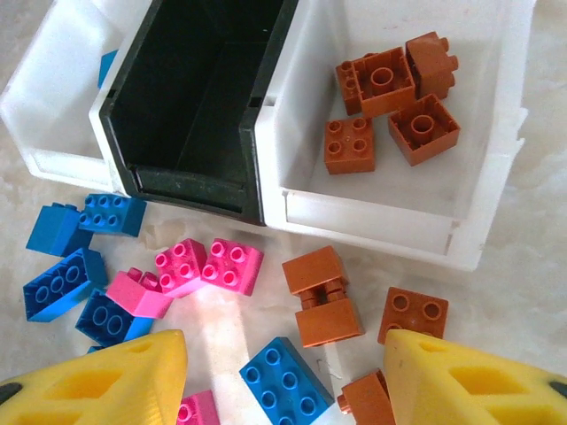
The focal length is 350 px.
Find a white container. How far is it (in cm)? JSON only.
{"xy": [381, 210], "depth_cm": 18.4}
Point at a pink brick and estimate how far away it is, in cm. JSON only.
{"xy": [233, 265], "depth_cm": 23.1}
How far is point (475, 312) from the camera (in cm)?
19.4
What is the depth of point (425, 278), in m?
0.21
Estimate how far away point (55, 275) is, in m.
0.28
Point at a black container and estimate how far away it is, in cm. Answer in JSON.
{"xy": [180, 110], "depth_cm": 28.8}
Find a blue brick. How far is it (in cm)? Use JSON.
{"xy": [288, 391], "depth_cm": 19.4}
